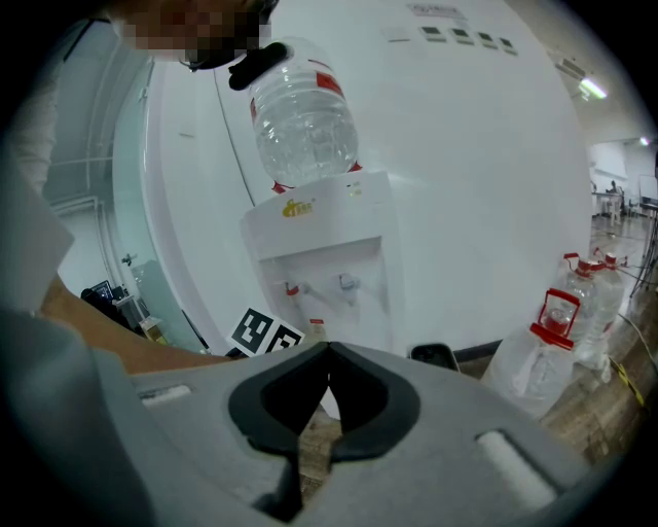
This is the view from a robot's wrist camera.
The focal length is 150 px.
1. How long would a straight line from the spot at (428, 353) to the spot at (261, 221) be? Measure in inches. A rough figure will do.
33 in.
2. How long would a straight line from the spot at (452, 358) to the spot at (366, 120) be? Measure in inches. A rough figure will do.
39 in.
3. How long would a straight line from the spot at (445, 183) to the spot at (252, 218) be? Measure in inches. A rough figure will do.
22 in.
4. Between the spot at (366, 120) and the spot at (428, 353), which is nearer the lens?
The spot at (366, 120).
